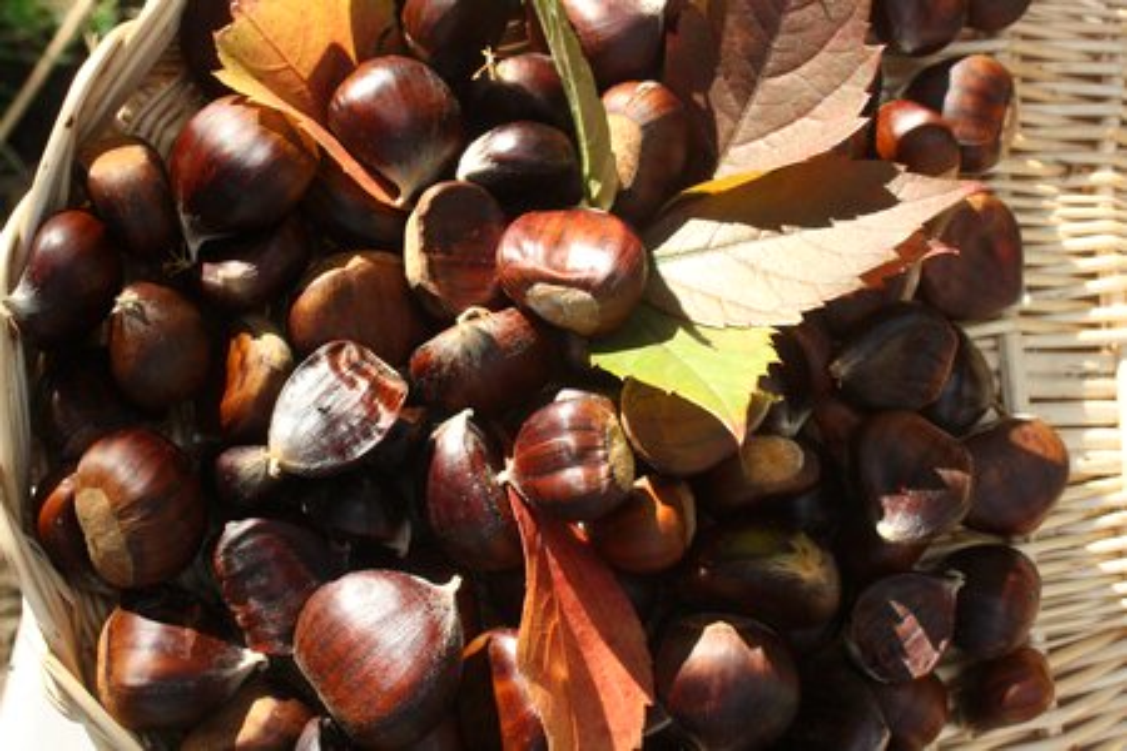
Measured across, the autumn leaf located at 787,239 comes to 29 millimeters.
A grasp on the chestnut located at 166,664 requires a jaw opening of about 28 millimeters.
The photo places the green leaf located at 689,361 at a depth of 419 millimeters.
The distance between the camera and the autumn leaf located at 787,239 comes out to 433 millimeters.
